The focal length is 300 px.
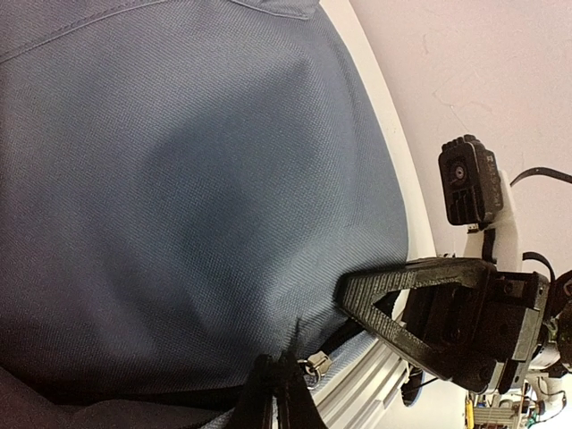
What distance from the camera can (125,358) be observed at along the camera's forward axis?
10.7 cm

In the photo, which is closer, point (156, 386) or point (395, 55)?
point (156, 386)

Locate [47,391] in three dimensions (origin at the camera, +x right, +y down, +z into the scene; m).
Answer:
(-0.096, 0.076, 0.085)

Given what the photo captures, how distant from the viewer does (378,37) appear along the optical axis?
1.958ft

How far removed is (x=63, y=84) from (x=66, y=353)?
0.115 metres

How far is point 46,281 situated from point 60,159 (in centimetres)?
5.0

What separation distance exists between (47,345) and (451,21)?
73.9 cm

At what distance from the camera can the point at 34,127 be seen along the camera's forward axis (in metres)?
0.098

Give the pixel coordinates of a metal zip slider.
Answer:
(315, 364)

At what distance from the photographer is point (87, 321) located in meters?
0.101

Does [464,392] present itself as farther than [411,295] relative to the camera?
Yes

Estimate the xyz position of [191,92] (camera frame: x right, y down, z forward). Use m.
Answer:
(-0.042, -0.056, 0.136)

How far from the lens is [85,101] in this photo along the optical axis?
0.365 feet

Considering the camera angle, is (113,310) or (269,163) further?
(269,163)

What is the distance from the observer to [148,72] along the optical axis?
12.7 cm

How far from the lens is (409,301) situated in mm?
163

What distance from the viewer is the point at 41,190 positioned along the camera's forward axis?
0.321ft
